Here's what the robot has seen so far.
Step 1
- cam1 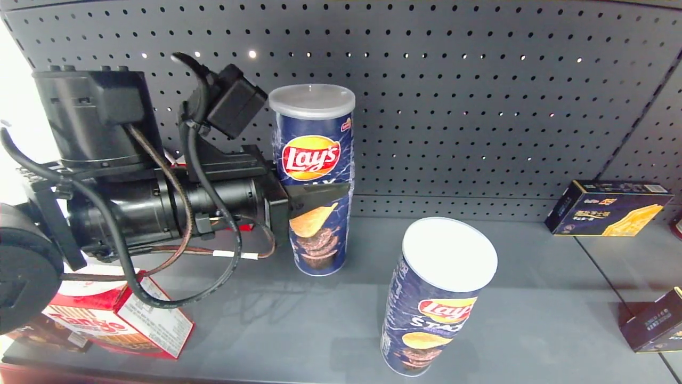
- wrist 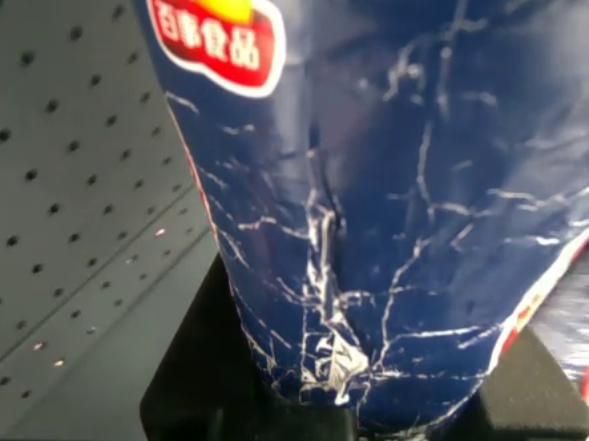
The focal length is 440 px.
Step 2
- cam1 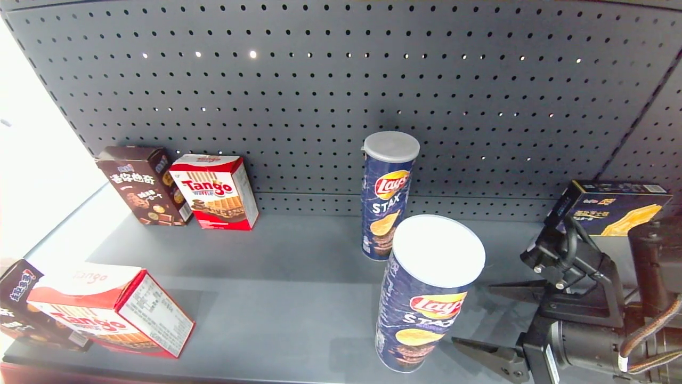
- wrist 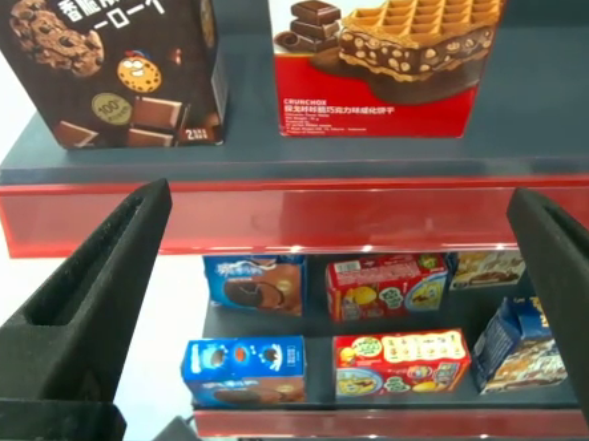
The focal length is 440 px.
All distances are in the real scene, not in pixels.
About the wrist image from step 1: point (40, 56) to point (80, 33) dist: 2.2 centimetres
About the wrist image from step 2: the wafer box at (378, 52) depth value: 18.1 centimetres
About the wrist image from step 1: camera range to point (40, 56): 18.5 centimetres
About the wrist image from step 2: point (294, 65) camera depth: 18.6 centimetres
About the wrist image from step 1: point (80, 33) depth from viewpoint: 19.6 centimetres
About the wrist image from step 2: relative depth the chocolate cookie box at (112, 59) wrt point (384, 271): -32.5 centimetres
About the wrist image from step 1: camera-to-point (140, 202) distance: 27.6 centimetres
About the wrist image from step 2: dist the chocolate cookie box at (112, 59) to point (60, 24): 2.1 centimetres
